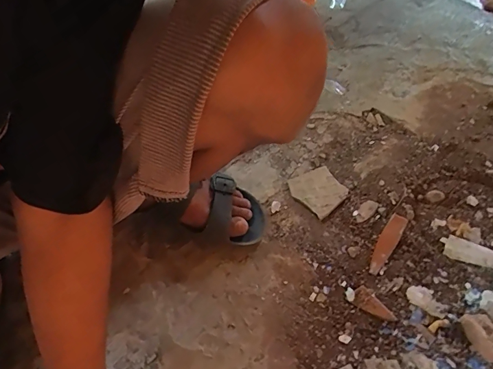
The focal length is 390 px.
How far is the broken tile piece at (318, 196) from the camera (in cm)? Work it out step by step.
Edges: (289, 179), (326, 217)
Actual span ≈ 8.4 cm
Span in the image = √((326 − 289)² + (217 − 179)²) = 53 px
Depth = focal length × actual span / span in the image = 390 × 8.4 / 53 = 61.8 cm
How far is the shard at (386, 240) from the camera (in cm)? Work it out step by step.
Edges: (403, 216), (369, 272)
Actual span ≈ 9.1 cm
Span in the image = √((403 − 369)² + (272 − 216)²) = 66 px
Depth = focal length × actual span / span in the image = 390 × 9.1 / 66 = 53.8 cm
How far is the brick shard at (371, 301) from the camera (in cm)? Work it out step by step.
Edges: (354, 295), (396, 318)
Actual span ≈ 6.1 cm
Span in the image = √((396 − 354)² + (318 − 295)²) = 48 px
Depth = focal length × actual span / span in the image = 390 × 6.1 / 48 = 49.6 cm
